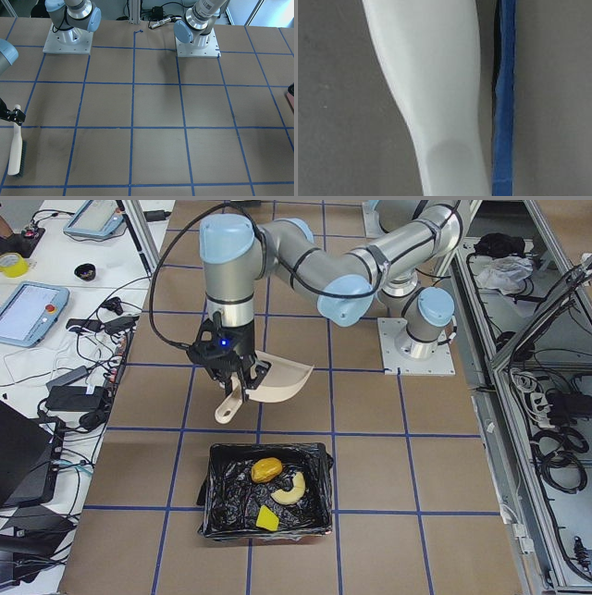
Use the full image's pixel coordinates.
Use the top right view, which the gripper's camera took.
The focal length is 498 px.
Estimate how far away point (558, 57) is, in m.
0.233
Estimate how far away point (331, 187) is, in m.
0.226
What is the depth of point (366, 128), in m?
0.225
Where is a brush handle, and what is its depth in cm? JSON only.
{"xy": [416, 30], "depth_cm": 16.9}
